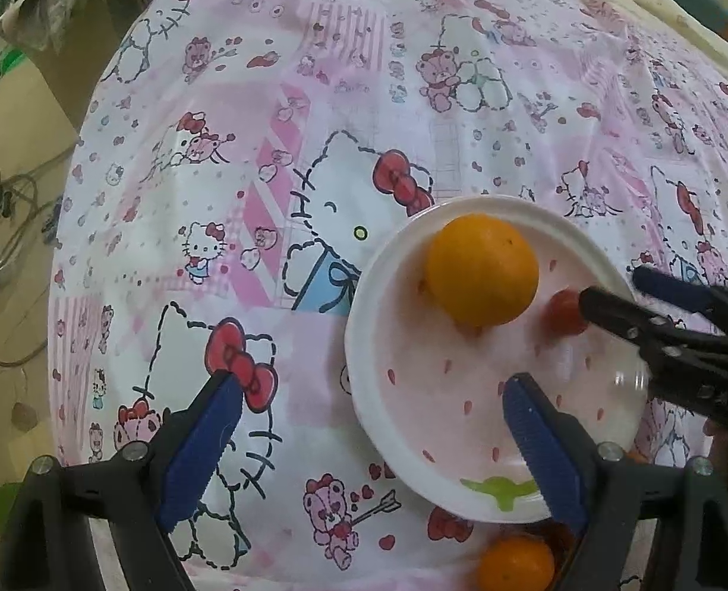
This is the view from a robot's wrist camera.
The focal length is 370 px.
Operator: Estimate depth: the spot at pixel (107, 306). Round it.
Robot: 18 centimeters
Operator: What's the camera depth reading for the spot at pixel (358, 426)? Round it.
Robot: 18 centimeters
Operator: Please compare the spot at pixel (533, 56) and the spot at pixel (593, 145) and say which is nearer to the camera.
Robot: The spot at pixel (593, 145)
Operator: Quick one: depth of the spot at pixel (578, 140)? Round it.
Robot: 27 centimeters
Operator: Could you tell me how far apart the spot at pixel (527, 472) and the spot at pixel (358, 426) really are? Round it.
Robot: 10 centimeters
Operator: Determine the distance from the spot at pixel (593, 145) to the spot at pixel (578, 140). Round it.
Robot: 2 centimeters
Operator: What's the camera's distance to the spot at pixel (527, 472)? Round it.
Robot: 18 centimeters
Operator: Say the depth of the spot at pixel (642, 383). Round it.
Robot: 18 centimeters
